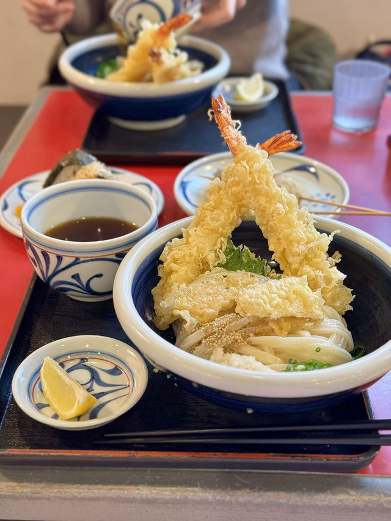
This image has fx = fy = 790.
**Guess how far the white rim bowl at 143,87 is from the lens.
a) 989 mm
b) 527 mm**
a) 989 mm

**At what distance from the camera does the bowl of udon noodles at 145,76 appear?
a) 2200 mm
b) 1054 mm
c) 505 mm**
b) 1054 mm

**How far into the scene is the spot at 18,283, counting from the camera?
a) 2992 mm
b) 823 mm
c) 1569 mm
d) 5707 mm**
b) 823 mm

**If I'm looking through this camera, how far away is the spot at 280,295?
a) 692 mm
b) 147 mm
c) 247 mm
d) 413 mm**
a) 692 mm

